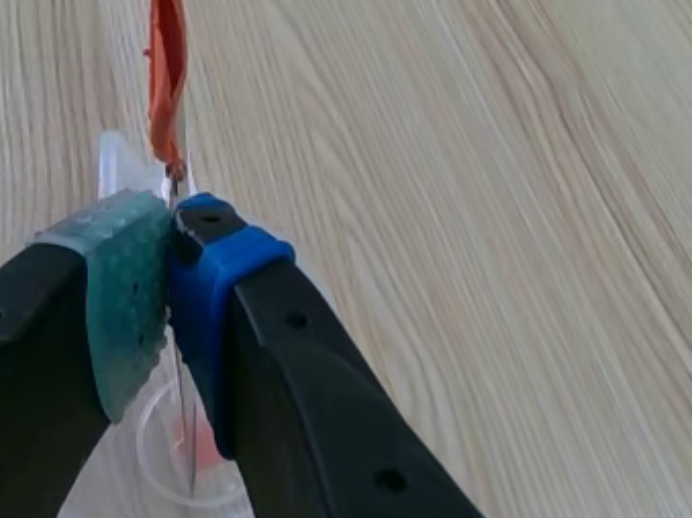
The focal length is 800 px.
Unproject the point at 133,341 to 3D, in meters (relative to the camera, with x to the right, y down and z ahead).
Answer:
(-0.032, 0.012, 0.117)

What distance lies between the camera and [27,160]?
328 mm

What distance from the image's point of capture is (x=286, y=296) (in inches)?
3.83

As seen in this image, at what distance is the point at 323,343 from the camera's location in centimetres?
8.8

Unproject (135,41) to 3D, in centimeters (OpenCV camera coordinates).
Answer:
(-9.7, -10.0, 35.5)

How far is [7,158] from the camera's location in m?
0.33

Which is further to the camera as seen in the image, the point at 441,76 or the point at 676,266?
the point at 441,76

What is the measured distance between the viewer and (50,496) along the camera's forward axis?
9.6cm

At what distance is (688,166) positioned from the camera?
340 mm

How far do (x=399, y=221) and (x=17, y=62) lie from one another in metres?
0.19

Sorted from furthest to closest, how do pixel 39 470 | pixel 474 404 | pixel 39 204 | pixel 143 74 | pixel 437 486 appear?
pixel 143 74 > pixel 39 204 > pixel 474 404 > pixel 39 470 > pixel 437 486

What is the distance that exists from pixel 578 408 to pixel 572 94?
5.33 inches

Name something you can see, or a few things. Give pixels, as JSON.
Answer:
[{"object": "beaker", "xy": [168, 496]}]

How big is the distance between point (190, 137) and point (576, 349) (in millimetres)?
175

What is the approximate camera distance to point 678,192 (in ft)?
1.10

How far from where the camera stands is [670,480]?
0.952ft

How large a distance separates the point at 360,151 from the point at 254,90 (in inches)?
2.18

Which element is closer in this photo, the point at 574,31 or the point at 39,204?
the point at 39,204
